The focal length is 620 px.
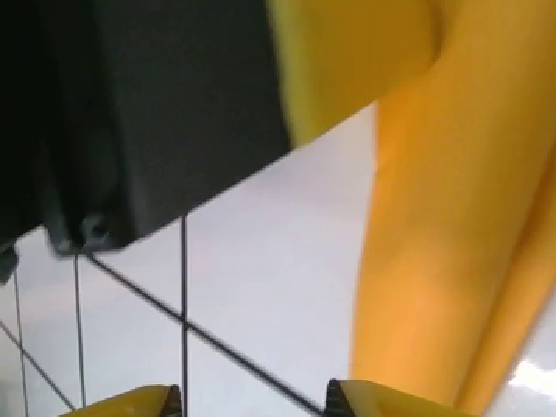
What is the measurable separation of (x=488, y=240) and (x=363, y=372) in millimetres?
49

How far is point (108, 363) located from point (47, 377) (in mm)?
99

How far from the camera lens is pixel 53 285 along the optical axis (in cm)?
33.2

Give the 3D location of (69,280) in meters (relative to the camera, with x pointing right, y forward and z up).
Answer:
(-0.108, 0.312, -0.037)

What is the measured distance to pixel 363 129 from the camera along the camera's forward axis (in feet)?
0.486

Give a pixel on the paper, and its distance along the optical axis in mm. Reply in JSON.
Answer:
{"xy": [522, 122], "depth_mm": 109}

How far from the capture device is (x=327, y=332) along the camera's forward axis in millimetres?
170

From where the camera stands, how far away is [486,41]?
11.1 centimetres

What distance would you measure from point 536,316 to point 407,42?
5.9 centimetres

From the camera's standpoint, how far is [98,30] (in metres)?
0.104

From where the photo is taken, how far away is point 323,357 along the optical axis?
173 mm

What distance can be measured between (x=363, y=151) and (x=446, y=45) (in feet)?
0.115

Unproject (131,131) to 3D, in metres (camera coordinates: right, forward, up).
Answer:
(-0.026, 0.108, 0.014)

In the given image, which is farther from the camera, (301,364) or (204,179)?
(301,364)

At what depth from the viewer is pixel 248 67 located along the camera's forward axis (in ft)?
0.344

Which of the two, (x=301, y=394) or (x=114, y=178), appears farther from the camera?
(x=301, y=394)

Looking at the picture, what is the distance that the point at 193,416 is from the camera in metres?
0.234
